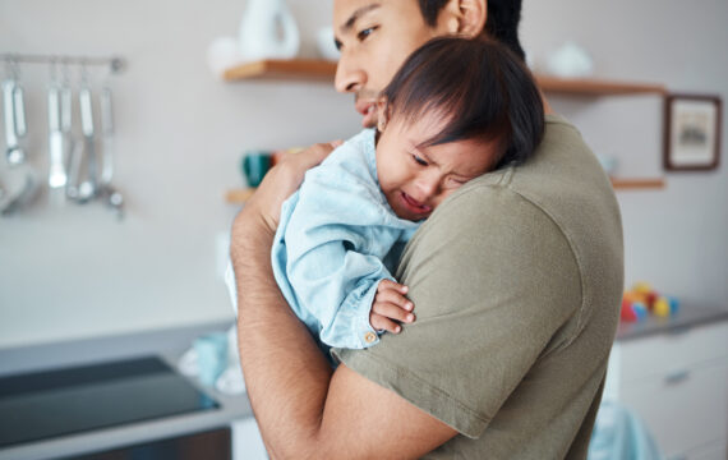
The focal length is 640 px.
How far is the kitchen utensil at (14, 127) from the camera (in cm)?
184.1
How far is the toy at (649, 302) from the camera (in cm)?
282.4
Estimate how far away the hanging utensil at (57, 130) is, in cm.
191.6
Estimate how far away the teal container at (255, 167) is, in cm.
209.2
